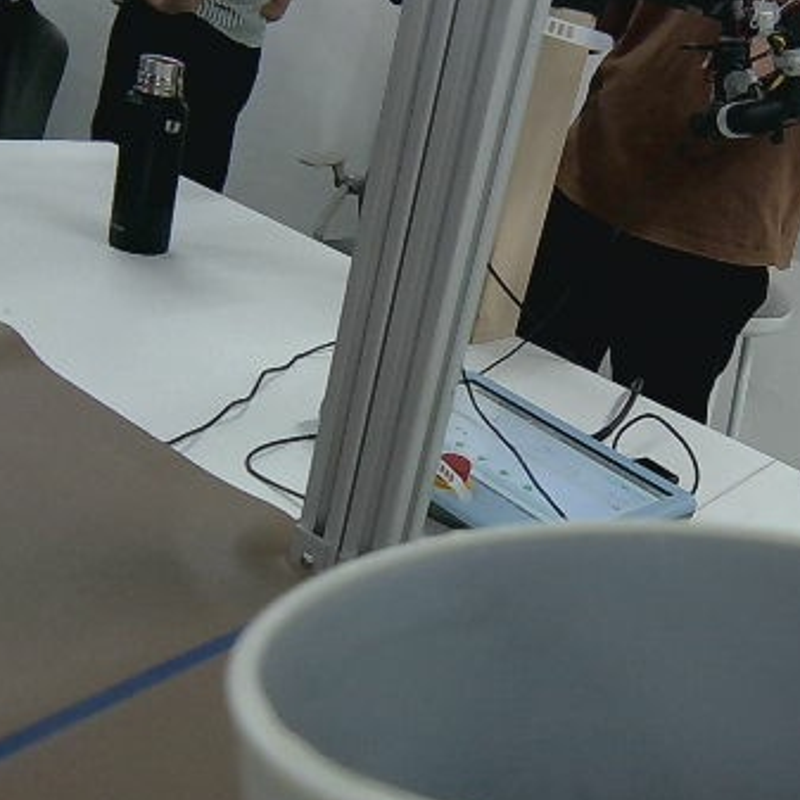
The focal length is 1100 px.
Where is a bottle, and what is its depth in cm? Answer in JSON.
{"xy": [155, 115], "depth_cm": 124.6}
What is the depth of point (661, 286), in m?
1.609
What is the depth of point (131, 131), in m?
1.254
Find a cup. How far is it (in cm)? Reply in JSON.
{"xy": [561, 744], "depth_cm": 15.2}
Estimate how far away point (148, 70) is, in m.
1.246
